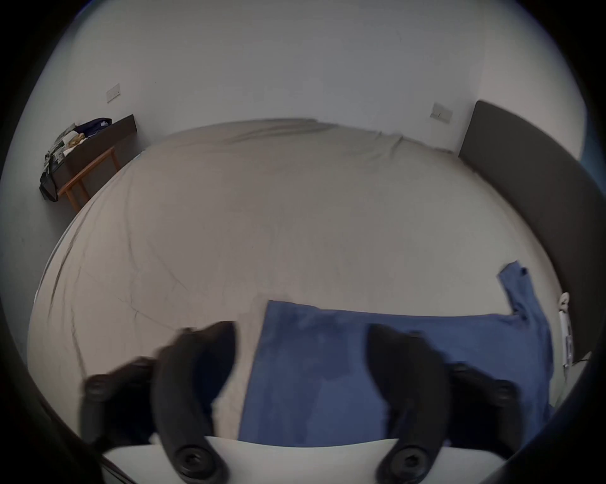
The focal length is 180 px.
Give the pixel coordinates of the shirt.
(328, 367)
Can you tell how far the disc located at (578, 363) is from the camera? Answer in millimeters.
Disc not visible
